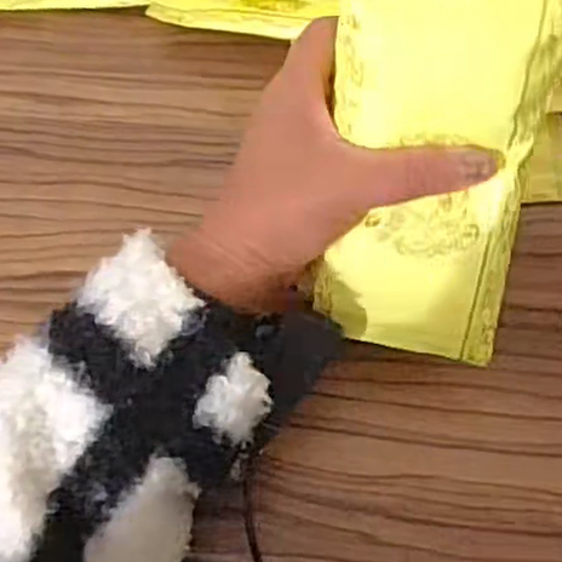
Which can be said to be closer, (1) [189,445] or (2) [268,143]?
(1) [189,445]

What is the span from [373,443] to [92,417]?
0.15m

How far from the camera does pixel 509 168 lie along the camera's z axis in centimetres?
32.6

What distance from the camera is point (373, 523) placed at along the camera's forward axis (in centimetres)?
38.3

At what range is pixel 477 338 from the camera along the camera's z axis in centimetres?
36.6

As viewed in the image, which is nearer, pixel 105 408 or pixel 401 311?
pixel 105 408

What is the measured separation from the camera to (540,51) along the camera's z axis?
29.6cm

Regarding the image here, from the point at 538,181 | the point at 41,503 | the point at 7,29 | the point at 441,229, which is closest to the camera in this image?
the point at 41,503

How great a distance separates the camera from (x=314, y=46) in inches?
14.22

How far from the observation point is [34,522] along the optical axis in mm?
307

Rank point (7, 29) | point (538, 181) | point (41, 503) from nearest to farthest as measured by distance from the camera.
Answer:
point (41, 503) < point (538, 181) < point (7, 29)

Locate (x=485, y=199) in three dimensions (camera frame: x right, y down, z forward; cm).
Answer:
(8.8, -3.5, 33.4)

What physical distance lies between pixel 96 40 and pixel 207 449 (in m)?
0.33

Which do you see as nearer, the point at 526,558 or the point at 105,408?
the point at 105,408

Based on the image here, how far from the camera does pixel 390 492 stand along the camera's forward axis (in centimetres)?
38.6

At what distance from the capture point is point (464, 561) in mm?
373

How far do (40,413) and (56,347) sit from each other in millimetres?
28

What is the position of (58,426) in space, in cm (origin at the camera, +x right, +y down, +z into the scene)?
(-9.0, 5.9, 31.6)

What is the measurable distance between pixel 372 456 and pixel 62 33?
0.36m

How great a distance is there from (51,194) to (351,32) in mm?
255

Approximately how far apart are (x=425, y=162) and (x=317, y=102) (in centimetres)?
5.9

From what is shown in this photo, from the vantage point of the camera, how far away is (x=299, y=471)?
38.9 cm

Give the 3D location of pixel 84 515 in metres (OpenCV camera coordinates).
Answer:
(-0.079, 0.094, 0.314)
